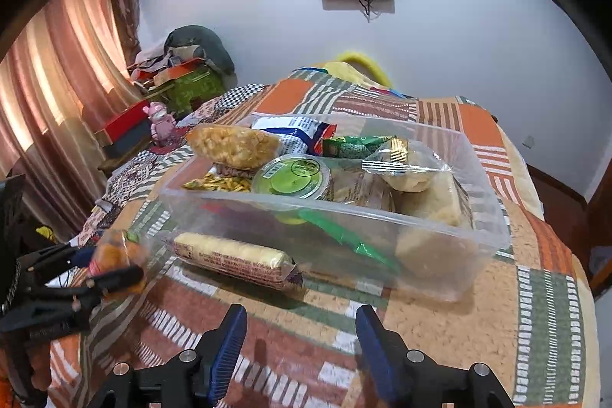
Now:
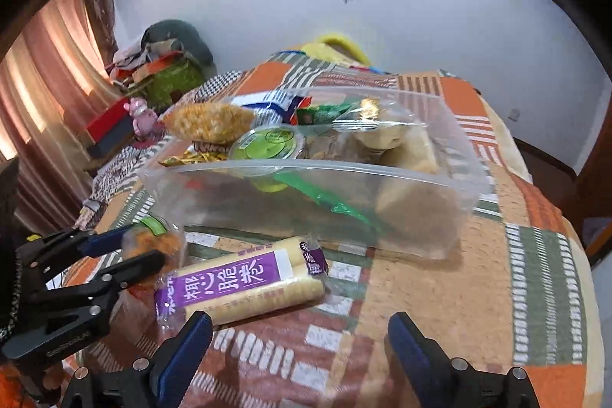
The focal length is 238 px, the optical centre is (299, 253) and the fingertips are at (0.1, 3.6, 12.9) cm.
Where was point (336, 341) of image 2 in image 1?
[348, 379]
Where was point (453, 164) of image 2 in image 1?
[471, 203]
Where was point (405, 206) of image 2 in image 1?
[424, 252]
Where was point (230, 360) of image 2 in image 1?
[244, 390]
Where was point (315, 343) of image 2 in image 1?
[328, 379]
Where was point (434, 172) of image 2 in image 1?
[456, 220]
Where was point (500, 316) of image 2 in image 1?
[504, 358]
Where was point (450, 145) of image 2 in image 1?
[469, 181]
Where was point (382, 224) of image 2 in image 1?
[400, 266]
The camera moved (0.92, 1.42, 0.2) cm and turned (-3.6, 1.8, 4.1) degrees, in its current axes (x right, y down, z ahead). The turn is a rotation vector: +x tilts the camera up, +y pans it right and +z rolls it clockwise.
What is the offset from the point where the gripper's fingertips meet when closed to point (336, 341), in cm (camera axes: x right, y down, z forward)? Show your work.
Match in image 1: (348, 379)
Lens distortion: too large to triangulate
Depth by eye ≈ 13.1 cm
Right of the camera ≈ 2.1 cm
Down from the camera ≈ 5.1 cm
From the fingertips = (right, down, depth) - fingertips = (2.1, 5.1, 13.1) - (0.1, 3.6, 12.9) = (2.0, 1.5, 0.2) cm
Between the fingers? maybe
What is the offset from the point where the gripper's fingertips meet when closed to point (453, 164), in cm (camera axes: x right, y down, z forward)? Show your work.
Match in image 1: (471, 203)
Lens distortion: too large to triangulate
Depth by eye ≈ 13.9 cm
Right of the camera ≈ 11.2 cm
Down from the camera ≈ -6.5 cm
From the fingertips = (right, down, depth) - fingertips = (11.2, -6.5, 13.9) - (0.1, 3.6, 12.9) = (11.1, -10.1, 1.0) cm
Between the fingers? no
